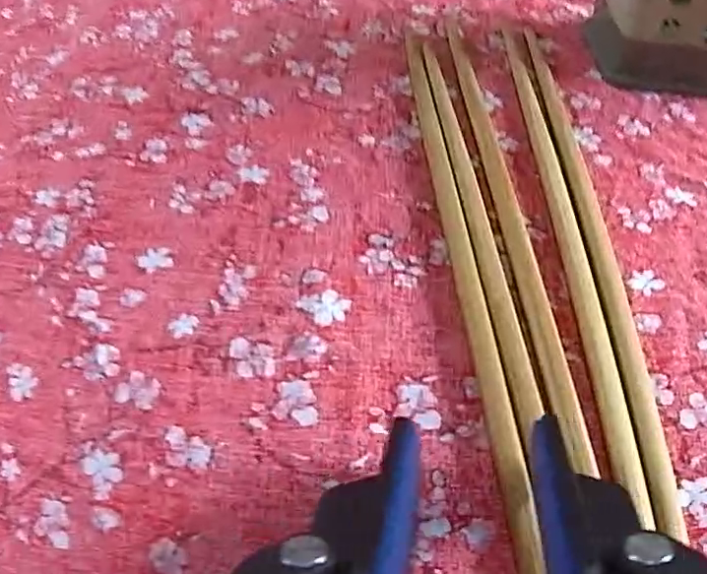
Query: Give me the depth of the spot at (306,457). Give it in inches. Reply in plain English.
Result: Seen from the camera, the spot at (306,457) lies at a depth of 5.5 in.
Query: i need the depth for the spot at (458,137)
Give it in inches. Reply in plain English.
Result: The estimated depth of the spot at (458,137) from the camera is 8.0 in.
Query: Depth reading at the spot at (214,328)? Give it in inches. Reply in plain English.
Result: The depth of the spot at (214,328) is 6.4 in.
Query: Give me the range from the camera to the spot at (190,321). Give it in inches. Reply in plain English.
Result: The depth of the spot at (190,321) is 6.5 in.
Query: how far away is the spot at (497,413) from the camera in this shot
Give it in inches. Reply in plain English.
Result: The spot at (497,413) is at a depth of 5.5 in.
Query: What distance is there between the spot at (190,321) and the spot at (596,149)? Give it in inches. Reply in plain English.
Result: The spot at (596,149) lies at a distance from the spot at (190,321) of about 5.9 in.
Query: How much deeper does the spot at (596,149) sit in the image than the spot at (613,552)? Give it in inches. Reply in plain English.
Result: The spot at (596,149) is farther from the camera than the spot at (613,552) by 5.1 in.
